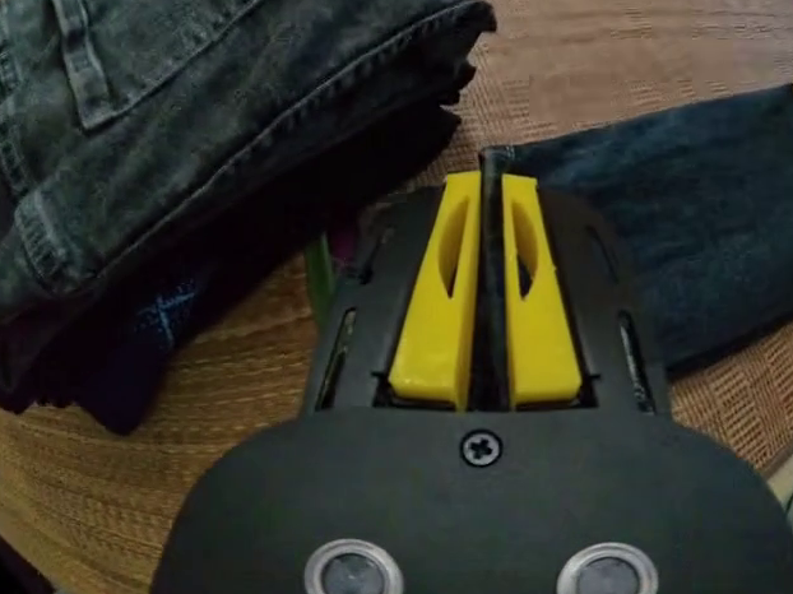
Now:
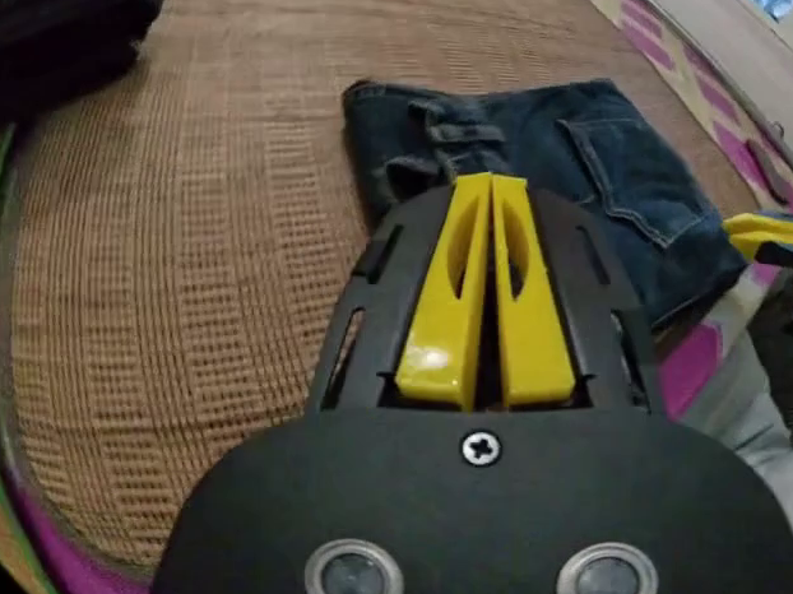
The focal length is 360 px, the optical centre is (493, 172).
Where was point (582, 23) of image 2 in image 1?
[775, 4]
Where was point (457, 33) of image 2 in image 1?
[708, 47]
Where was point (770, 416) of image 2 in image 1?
out of view
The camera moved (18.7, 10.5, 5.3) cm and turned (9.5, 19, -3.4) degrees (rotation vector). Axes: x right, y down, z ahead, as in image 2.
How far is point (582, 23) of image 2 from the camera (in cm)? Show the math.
In image 1: (775, 4)
Lens distortion: too large to triangulate
Depth ≈ 70.1 cm
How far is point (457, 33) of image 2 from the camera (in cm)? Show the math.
In image 1: (708, 47)
Lens distortion: too large to triangulate
Depth ≈ 45.1 cm
